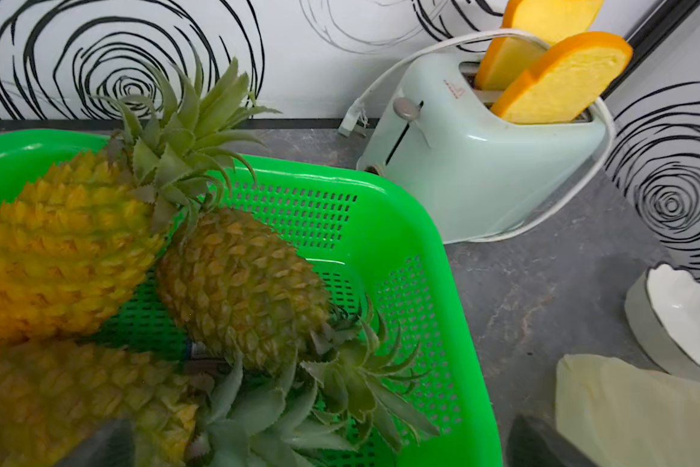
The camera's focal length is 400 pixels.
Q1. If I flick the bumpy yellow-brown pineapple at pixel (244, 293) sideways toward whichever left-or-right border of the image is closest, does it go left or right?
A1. Left.

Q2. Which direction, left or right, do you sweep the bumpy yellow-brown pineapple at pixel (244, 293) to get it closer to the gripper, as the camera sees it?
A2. Right.

